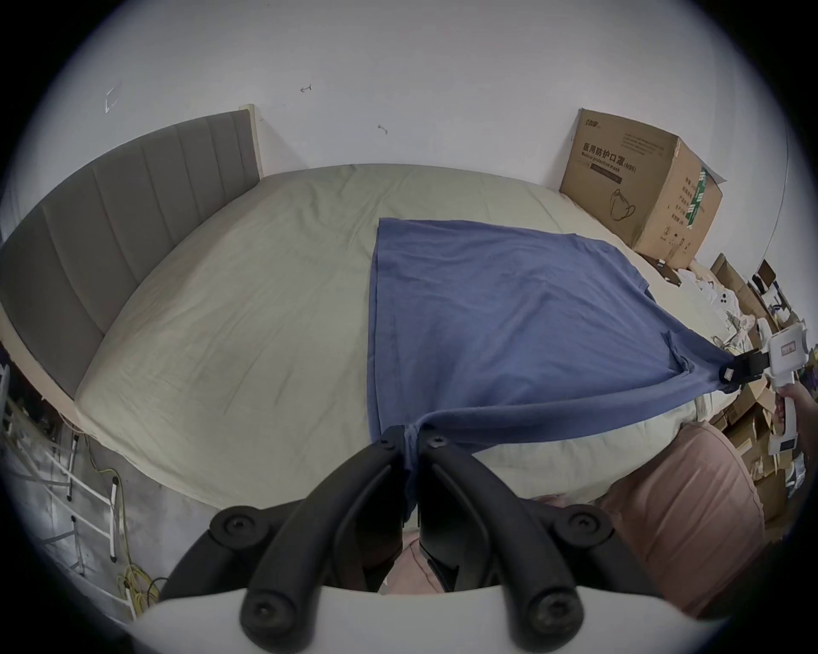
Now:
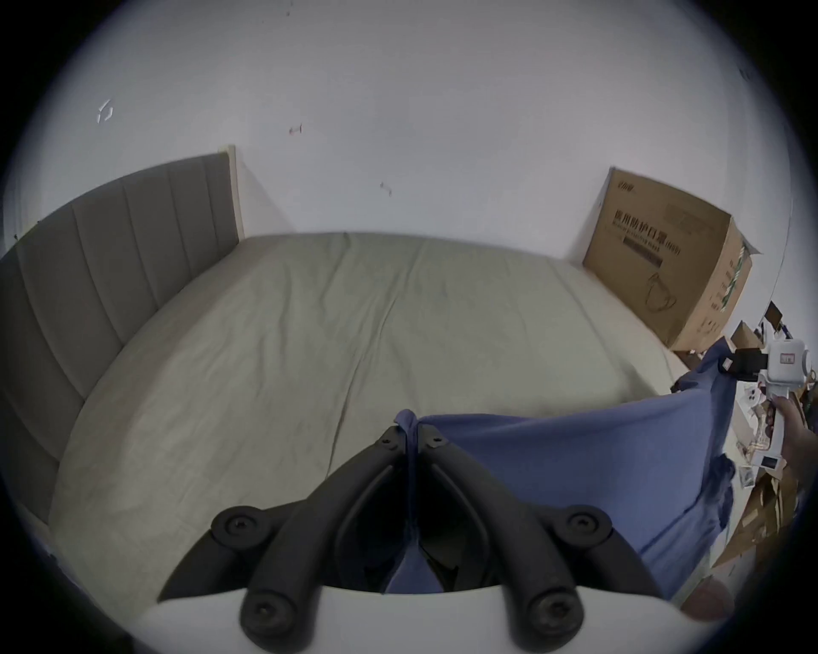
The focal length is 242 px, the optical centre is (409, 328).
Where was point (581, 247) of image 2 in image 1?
[556, 175]
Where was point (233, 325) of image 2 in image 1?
[275, 212]
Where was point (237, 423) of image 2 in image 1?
[287, 244]
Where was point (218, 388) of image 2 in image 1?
[271, 236]
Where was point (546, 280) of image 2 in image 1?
[516, 191]
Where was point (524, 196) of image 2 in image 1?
[499, 132]
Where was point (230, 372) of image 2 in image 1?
[279, 228]
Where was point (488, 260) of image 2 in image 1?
[467, 178]
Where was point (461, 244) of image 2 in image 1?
[446, 169]
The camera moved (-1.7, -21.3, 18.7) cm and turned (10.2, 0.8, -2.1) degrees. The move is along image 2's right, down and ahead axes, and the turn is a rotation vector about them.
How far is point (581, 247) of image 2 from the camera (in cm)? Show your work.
In image 1: (556, 175)
Lens distortion: too large to triangulate
Depth by eye ≈ 90.1 cm
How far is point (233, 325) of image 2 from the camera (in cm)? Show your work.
In image 1: (275, 212)
Lens distortion: too large to triangulate
Depth by eye ≈ 37.7 cm
